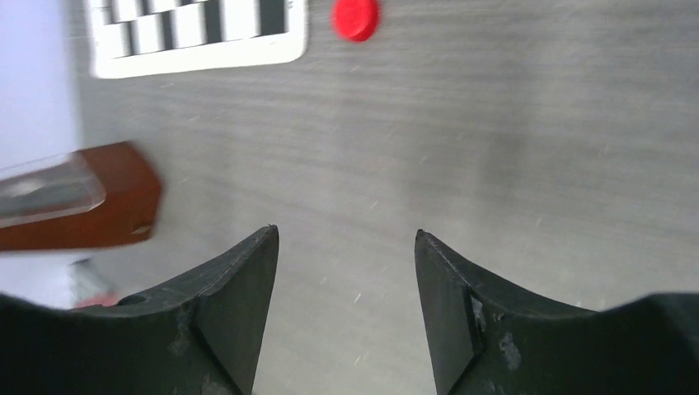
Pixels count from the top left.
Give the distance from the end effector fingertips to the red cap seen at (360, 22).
About 0.149 m from the red cap seen at (360, 22).

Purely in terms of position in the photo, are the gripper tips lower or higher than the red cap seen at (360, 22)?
The gripper tips are lower in the photo.

